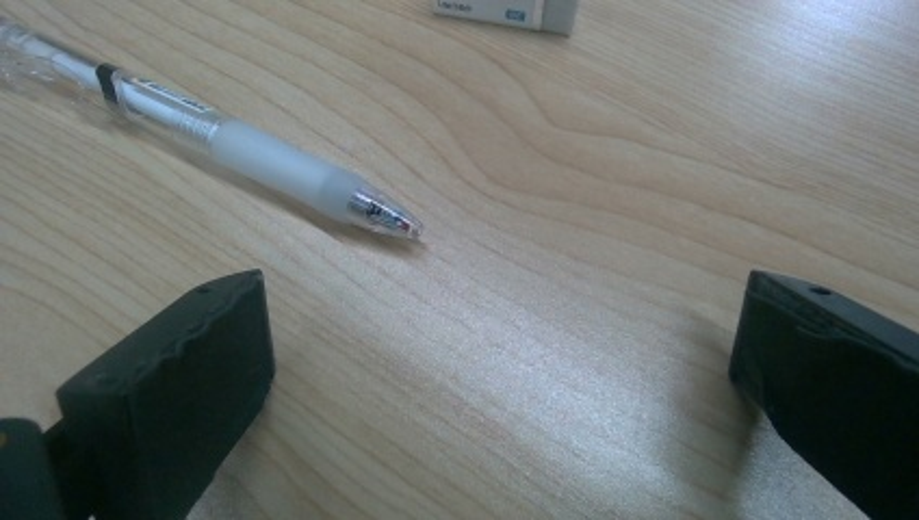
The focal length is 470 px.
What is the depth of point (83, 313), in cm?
10.2
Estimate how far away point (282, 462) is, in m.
0.089
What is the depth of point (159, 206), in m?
0.114
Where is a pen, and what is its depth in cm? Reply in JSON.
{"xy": [248, 150], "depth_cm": 11.1}
